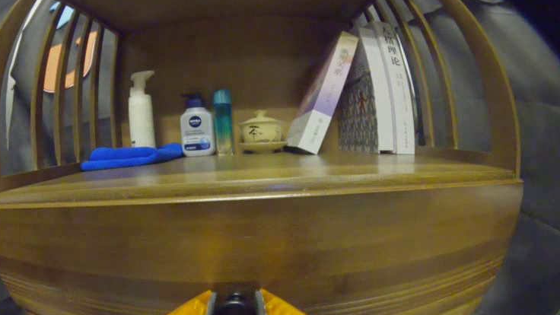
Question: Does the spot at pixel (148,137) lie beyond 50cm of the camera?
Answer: No.

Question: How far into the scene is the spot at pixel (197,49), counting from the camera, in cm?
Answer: 43.9cm.

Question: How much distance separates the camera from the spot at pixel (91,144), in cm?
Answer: 32.7cm.

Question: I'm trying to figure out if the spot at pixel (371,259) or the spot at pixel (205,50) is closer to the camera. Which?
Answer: The spot at pixel (371,259).

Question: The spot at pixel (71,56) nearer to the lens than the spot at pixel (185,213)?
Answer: No.

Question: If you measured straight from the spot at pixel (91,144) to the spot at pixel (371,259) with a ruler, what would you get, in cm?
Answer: 43.5cm.

